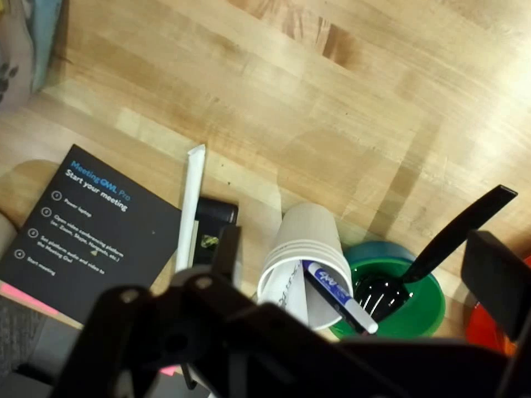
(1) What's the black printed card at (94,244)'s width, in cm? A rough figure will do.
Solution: 14 cm.
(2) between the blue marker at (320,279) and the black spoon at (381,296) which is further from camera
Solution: The black spoon.
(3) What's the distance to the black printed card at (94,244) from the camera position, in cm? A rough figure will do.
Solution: 43 cm.
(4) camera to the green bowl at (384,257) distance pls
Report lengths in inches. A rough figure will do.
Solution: 15 in.
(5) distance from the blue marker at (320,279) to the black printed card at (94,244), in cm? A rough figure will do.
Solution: 25 cm.
